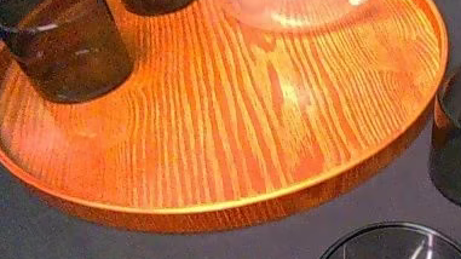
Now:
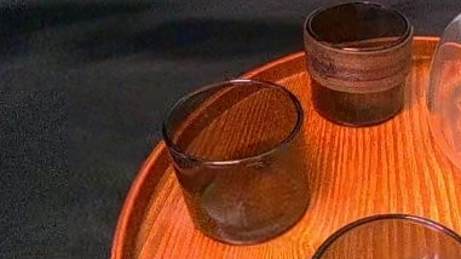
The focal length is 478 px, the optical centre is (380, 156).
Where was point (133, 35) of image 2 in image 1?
out of view
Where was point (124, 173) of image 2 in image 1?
out of view
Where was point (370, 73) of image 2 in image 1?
out of view
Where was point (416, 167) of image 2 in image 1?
[213, 30]
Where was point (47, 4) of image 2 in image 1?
out of view
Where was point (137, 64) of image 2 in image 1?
out of view
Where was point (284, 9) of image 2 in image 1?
out of view
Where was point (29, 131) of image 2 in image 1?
out of view
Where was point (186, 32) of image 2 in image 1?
out of view
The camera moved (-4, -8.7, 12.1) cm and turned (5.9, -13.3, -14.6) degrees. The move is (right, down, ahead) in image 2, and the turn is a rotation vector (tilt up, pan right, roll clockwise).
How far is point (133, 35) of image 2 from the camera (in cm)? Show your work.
Same point in image 1: out of view, so can't triangulate
Depth: about 41.4 cm
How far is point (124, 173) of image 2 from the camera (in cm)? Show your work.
Same point in image 1: out of view, so can't triangulate
Depth: about 28.5 cm
